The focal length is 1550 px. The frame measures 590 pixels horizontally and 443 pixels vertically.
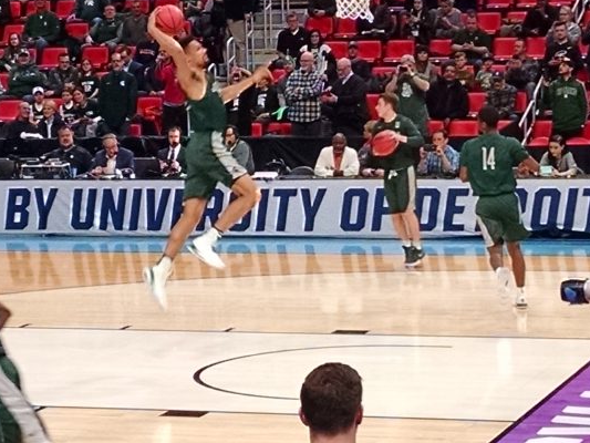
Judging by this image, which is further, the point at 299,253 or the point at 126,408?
the point at 299,253

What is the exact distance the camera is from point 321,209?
21.1 metres

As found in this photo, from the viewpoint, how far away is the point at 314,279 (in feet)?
55.1

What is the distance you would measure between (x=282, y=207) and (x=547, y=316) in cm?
801

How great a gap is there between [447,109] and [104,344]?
33.5 ft

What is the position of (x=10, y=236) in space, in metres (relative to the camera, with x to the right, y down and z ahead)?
(-4.12, 0.22, 22.54)

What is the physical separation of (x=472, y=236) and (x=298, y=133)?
335 cm

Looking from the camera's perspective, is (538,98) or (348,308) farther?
(538,98)

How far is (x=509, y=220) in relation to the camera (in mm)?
14003

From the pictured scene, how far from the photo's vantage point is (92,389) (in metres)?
11.2

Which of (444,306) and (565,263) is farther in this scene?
(565,263)

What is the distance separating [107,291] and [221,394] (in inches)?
225

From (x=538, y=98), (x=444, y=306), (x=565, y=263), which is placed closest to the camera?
(x=444, y=306)

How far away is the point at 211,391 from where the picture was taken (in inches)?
431

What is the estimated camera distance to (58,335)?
44.8ft

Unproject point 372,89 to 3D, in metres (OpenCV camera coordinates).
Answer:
(1.13, -1.93, 22.57)

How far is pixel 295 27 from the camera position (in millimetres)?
24111

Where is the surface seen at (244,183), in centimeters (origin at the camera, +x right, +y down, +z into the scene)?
(-41, -31, 1259)

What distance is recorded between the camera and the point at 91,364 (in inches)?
479

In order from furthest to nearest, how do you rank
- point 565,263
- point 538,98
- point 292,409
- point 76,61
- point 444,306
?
point 76,61 → point 538,98 → point 565,263 → point 444,306 → point 292,409

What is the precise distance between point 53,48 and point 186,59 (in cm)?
1550

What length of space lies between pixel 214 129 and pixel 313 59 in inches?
396

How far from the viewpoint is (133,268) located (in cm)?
1832
